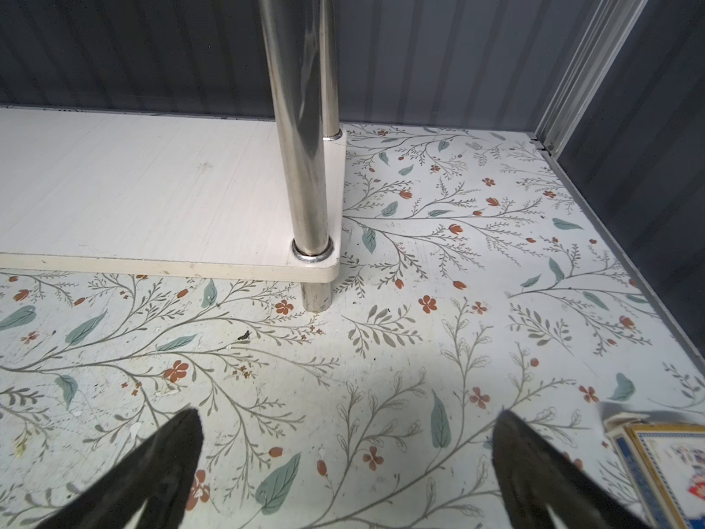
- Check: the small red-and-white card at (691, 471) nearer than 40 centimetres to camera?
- Yes.
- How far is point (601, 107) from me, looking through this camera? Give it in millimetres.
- Roughly 412 millimetres.
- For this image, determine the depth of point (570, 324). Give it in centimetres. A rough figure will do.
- Close to 26 centimetres.
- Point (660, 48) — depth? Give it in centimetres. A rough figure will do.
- I'd estimate 34 centimetres.
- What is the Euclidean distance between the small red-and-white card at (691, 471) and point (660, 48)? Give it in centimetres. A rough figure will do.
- 41 centimetres or so.
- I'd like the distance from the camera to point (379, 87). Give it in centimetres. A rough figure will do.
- 46 centimetres or so.
